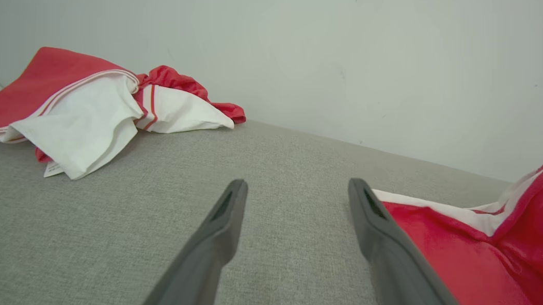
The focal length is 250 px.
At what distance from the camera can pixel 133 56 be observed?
0.605 metres

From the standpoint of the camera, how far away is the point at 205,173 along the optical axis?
263mm

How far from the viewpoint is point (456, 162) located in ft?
2.277

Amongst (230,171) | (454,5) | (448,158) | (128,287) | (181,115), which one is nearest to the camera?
(128,287)

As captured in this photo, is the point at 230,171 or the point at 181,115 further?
the point at 181,115

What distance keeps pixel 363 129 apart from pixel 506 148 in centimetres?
43.7

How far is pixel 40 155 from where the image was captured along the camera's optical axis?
225 mm

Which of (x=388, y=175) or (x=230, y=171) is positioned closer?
(x=230, y=171)

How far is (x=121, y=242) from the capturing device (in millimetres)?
185

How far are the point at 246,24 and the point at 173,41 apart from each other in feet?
0.565

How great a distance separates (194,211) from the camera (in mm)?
219

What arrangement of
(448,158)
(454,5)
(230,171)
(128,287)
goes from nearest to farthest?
(128,287), (230,171), (454,5), (448,158)

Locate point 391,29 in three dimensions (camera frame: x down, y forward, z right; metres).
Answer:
(-0.275, 0.537, 0.265)

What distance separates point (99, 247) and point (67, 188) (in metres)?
0.071

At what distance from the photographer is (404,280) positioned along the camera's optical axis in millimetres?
60

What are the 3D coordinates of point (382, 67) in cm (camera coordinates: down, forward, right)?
(-20.2, 57.7, 26.0)

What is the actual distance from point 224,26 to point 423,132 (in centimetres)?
56.6

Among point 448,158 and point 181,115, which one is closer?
point 181,115

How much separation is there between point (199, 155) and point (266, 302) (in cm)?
17.1

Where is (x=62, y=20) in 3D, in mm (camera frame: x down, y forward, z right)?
(-300, 577, -473)

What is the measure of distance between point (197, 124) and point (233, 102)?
0.313 meters

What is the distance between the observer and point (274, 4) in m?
0.527

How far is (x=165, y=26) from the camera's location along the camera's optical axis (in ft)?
1.856
